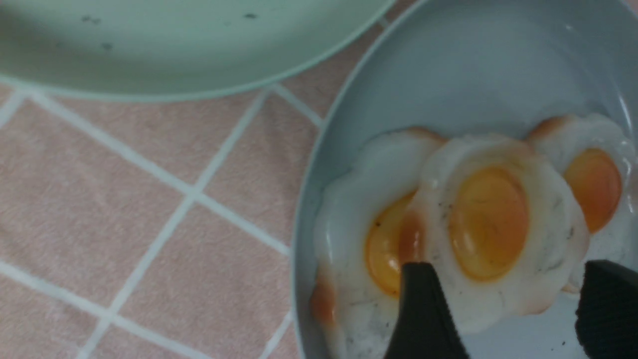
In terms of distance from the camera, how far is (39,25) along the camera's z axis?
0.11 meters

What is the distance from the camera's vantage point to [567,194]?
0.17 m

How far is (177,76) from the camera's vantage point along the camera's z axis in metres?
0.11

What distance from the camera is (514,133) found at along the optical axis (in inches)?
6.90

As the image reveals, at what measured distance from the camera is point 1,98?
108 millimetres

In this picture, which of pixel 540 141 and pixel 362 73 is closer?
pixel 362 73

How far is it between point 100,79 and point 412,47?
0.09 metres

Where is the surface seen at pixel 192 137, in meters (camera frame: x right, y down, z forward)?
(-0.038, -0.014, 0.128)

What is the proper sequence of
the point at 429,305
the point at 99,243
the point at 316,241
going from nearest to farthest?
the point at 429,305 → the point at 99,243 → the point at 316,241

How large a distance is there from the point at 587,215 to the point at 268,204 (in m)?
0.13

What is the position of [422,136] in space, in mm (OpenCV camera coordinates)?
(31, -17, 152)

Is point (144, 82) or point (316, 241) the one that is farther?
point (316, 241)

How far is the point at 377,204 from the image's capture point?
14.7cm

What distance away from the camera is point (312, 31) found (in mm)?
131

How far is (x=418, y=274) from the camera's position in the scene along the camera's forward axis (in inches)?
4.12

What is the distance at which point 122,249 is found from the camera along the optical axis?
0.403 ft

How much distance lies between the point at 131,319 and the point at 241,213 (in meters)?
0.04

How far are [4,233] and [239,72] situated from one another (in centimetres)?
7.0

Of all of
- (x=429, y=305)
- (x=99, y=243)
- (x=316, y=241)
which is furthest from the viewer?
(x=316, y=241)

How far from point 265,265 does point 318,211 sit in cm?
2.4

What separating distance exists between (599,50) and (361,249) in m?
0.13

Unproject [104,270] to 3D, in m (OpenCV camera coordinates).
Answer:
(-0.060, 0.022, 0.122)

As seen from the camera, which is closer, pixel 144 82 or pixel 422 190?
pixel 144 82
